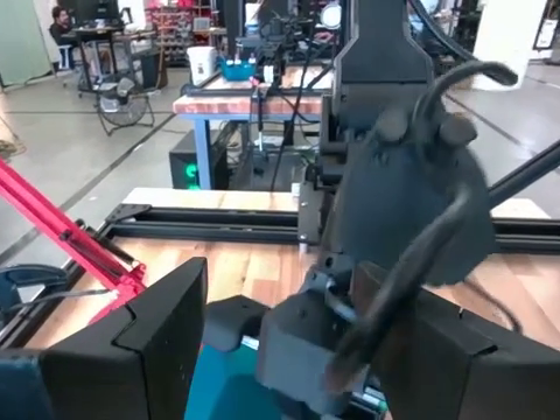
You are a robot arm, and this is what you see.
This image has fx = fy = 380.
<question>Tell me the distance from the camera to the point at (189, 139). Write numbers in words.</question>
<answer>Two hundred twenty-four centimetres</answer>
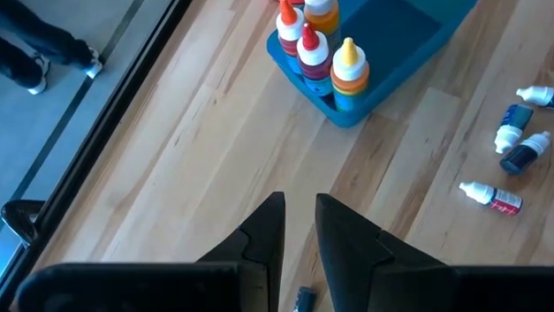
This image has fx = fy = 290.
<question>Tell me the distance from the camera to the point at (467, 33). Write numbers in words.</question>
<answer>Thirty-two centimetres</answer>
